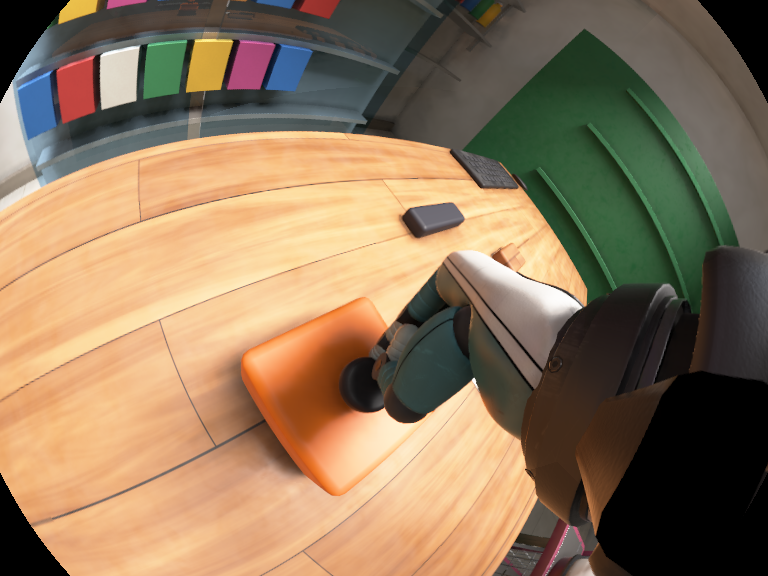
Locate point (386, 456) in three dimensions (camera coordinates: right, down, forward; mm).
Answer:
(2, 132, 172)

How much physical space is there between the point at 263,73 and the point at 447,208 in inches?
38.76

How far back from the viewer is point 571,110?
0.95 m

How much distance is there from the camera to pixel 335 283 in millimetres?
330

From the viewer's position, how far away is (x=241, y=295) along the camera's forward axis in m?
0.26

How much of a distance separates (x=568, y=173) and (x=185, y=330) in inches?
68.61

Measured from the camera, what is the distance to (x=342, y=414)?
171mm

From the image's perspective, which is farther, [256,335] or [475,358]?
[256,335]

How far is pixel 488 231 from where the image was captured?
0.66 m

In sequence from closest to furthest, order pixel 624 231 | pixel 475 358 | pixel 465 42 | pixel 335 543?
1. pixel 475 358
2. pixel 335 543
3. pixel 624 231
4. pixel 465 42

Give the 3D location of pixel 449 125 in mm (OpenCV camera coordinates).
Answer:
(659, -1635, 2168)

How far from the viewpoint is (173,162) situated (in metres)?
0.27

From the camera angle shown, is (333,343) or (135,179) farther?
(135,179)

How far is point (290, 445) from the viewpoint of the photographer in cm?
14.8

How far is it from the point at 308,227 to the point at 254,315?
15.3cm

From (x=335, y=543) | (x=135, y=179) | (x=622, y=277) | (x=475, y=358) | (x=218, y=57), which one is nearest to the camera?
(x=475, y=358)

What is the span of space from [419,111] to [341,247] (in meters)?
2.73

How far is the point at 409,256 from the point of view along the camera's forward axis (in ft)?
1.41

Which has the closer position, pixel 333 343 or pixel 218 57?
pixel 333 343

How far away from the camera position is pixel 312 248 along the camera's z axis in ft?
1.10

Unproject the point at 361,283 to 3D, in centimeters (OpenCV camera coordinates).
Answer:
(-3.1, -0.6, 35.2)

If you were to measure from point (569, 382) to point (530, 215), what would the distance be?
1.26m

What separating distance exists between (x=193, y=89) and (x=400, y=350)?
3.866 ft
